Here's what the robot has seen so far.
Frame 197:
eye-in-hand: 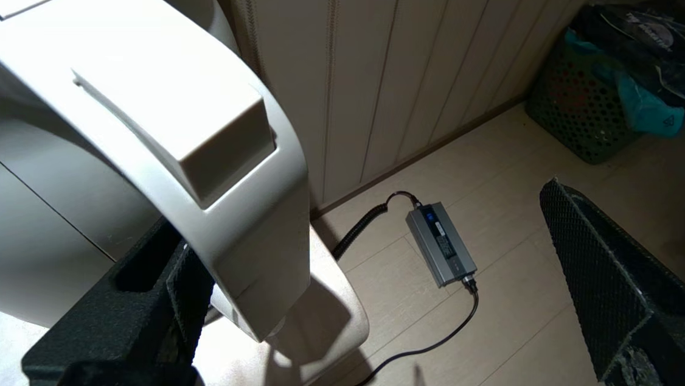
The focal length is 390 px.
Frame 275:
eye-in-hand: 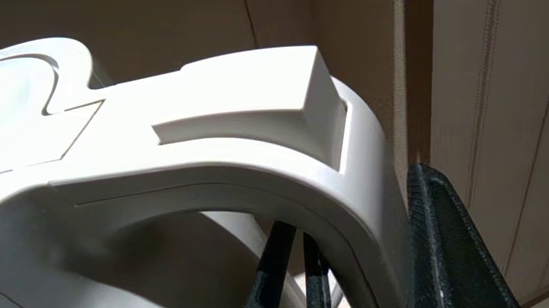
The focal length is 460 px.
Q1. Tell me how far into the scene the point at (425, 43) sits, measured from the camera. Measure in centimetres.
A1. About 25 cm from the camera.

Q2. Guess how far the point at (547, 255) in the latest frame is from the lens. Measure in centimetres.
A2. Close to 94 cm.

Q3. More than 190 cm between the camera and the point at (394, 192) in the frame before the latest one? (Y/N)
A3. N

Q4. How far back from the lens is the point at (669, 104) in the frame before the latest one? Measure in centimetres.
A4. I'd say 94 cm.

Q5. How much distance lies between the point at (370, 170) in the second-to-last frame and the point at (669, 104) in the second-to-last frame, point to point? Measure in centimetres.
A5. 77 cm

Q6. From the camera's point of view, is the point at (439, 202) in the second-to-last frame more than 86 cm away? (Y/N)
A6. Y

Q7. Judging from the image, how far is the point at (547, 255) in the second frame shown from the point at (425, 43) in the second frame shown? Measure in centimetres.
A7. Close to 92 cm.

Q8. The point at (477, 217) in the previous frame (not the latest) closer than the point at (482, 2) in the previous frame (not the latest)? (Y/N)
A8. N

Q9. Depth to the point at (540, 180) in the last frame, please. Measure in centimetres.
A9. Its depth is about 75 cm.

